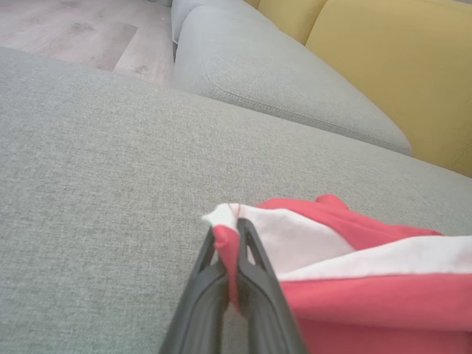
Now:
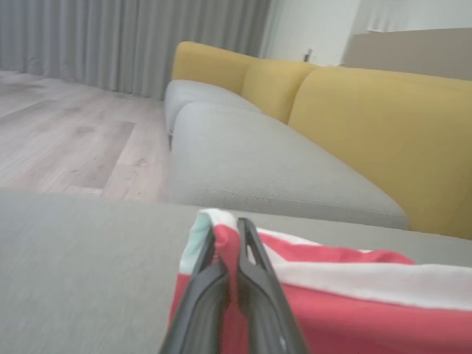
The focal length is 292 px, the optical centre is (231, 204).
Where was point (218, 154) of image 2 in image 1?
[228, 57]
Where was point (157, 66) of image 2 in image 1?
out of view
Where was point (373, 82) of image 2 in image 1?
[407, 3]
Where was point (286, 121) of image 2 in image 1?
[304, 42]
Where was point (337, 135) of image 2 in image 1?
[356, 61]
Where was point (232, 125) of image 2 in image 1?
[245, 32]
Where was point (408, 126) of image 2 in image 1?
[434, 55]
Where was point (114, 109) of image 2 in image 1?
[115, 9]
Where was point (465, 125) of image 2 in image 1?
out of view
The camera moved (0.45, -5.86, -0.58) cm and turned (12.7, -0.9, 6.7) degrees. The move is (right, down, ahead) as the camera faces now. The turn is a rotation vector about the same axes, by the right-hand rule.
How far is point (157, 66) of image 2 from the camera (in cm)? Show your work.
Match in image 1: out of view, so can't triangulate
Depth: about 326.7 cm
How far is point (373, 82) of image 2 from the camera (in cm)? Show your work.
Match in image 1: (407, 3)
Lens distortion: too large to triangulate
Depth: about 102.5 cm
